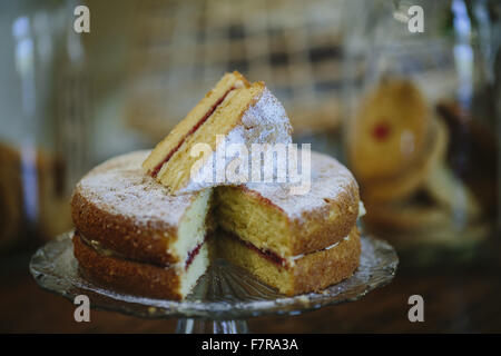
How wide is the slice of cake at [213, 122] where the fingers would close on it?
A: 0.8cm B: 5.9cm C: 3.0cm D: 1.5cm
B
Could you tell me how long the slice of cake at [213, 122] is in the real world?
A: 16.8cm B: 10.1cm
B
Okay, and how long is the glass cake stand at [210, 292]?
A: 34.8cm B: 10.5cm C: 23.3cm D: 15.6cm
C
